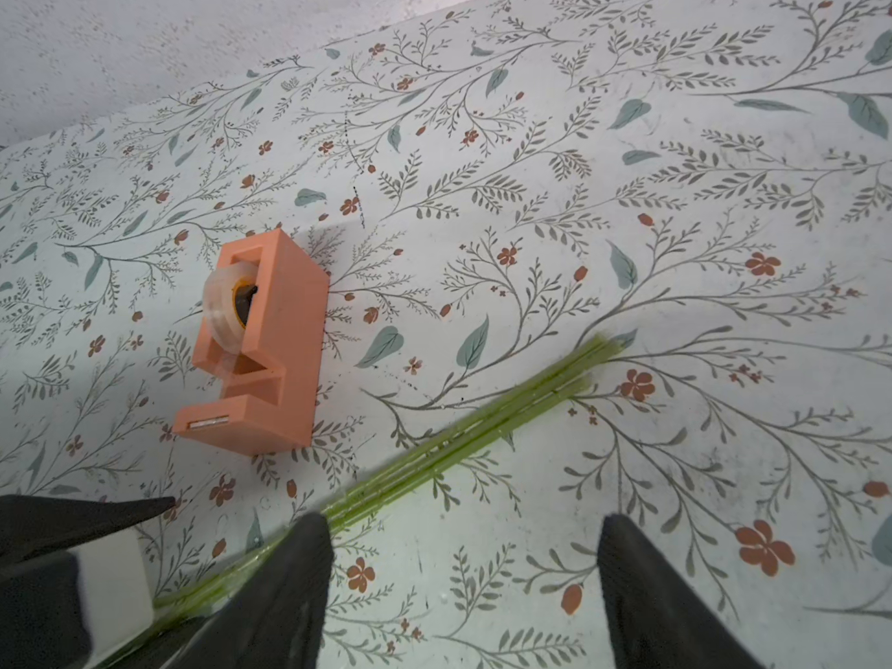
With respect to the fingers, the tape is located on the left.
Along the gripper's pointing direction, the tape lies ahead of the fingertips by 14.2 centimetres.
